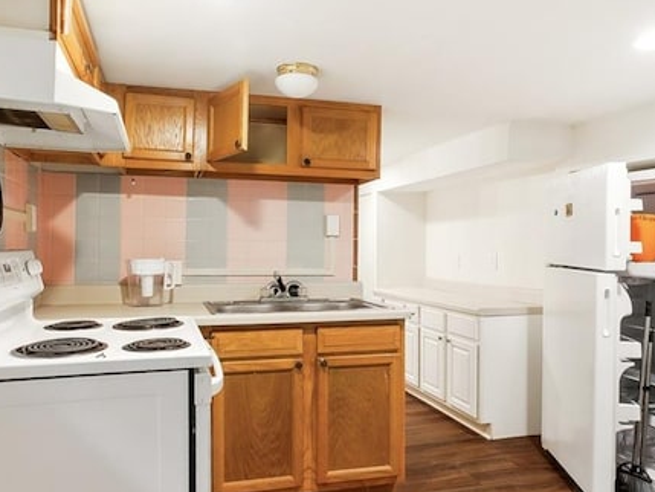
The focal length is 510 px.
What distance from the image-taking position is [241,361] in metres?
2.24

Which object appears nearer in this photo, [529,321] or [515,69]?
[515,69]

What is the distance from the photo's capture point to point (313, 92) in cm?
256

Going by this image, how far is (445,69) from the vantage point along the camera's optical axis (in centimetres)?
239

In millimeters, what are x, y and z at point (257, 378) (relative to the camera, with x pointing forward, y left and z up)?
(2260, 316, -590)

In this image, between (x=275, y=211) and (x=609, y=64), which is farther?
(x=275, y=211)

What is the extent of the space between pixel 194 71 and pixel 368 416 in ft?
5.92

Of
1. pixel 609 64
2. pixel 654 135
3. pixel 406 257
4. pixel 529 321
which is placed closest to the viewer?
pixel 609 64

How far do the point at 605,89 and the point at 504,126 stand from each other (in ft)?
2.32

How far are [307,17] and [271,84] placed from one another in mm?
763

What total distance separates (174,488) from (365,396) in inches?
47.0

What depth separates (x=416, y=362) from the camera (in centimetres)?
399

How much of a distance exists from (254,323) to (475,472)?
1515mm

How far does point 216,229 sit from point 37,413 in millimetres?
1660

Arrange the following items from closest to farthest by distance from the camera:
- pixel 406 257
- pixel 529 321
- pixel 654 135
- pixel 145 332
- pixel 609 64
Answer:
pixel 145 332 < pixel 609 64 < pixel 654 135 < pixel 529 321 < pixel 406 257

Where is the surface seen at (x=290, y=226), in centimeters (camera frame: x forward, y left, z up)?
(300, 22, 11)

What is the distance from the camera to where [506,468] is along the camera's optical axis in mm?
2830

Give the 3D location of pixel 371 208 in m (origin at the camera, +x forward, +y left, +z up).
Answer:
(5.08, -0.43, 0.36)

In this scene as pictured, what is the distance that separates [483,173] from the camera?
12.5 ft

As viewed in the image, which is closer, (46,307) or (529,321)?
(46,307)

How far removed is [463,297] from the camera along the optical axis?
3.94 metres

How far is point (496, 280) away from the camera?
4.03m

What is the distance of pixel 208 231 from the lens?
112 inches
